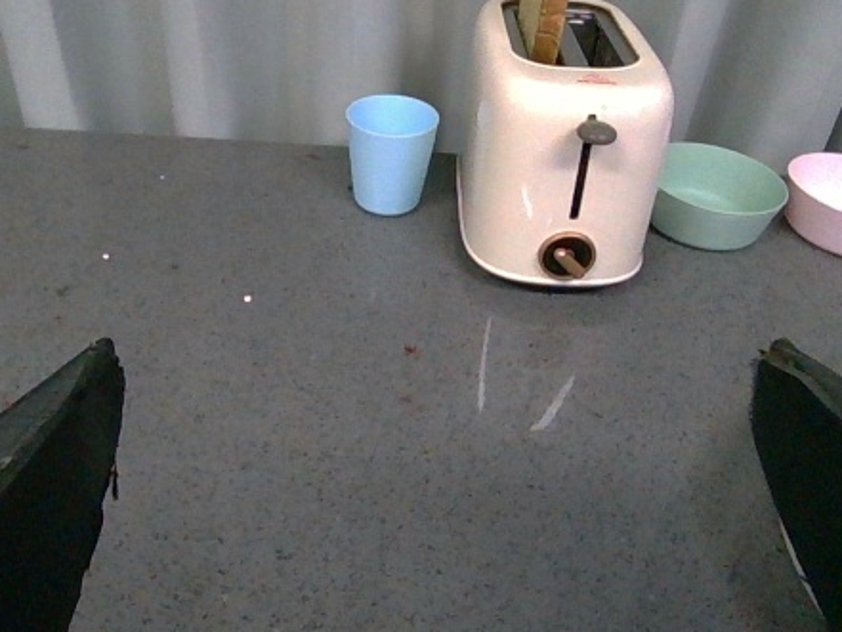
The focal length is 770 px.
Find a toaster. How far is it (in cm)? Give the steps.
Position in the image: (560, 167)
Edge pixels: (470, 130), (663, 154)
Apparent span = √((663 - 470)² + (154 - 130)²) = 194 px
Actual span ≈ 13.4 cm
Depth = focal length · actual span / apparent span = 770 · 13.4 / 194 = 53.2 cm
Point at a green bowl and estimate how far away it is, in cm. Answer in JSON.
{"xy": [730, 220], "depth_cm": 61.0}
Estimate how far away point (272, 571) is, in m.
0.373
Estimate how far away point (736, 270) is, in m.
0.609
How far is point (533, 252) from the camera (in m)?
0.547
